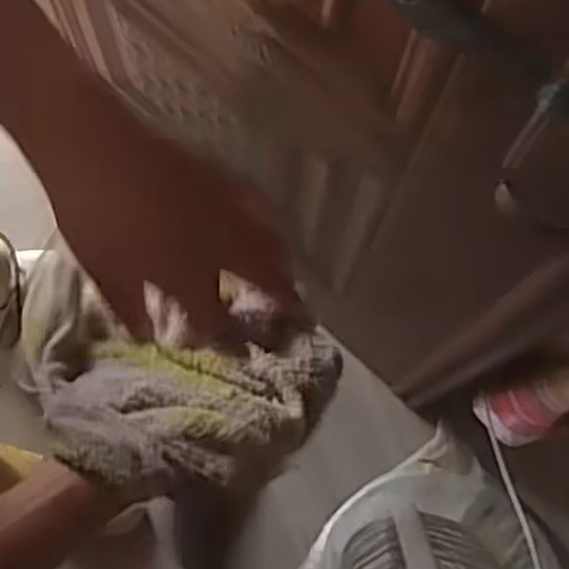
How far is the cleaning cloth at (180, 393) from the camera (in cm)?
48.1
